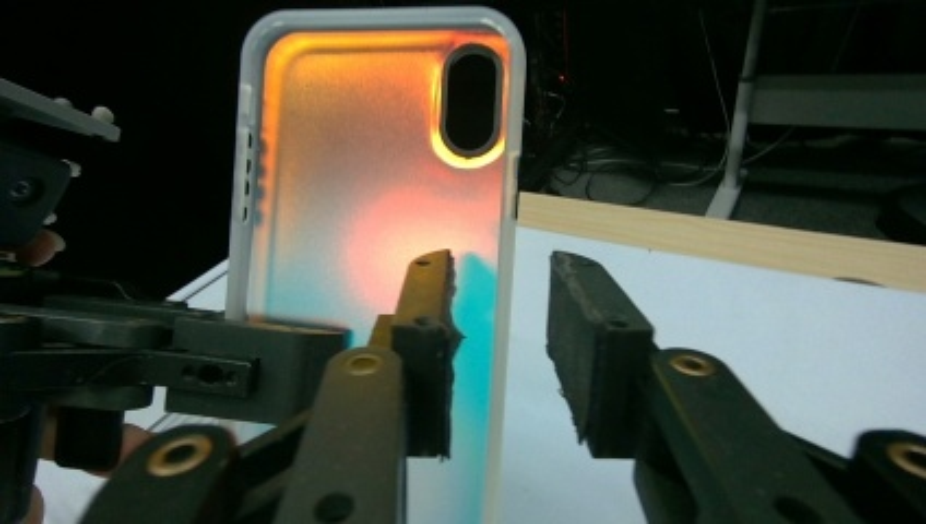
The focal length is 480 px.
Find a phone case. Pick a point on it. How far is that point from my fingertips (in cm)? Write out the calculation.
Where the fingertips would meet: pixel (499, 288), depth: about 11.2 cm
Phone case: pixel (376, 151), depth: about 12.6 cm
Forward = object depth - fingertip depth = 12.6 - 11.2 = 1.4 cm
Right of the fingertips: about -3.1 cm
Down from the fingertips: about -3.6 cm
Total distance = sqrt(forward^2 + right^2 + down^2) = sqrt(1.4^2 + (-3.1)^2 + (-3.6)^2) = 5.0 cm
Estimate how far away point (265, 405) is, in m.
0.111
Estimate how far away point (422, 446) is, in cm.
7.4
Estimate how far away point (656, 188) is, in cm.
174.5
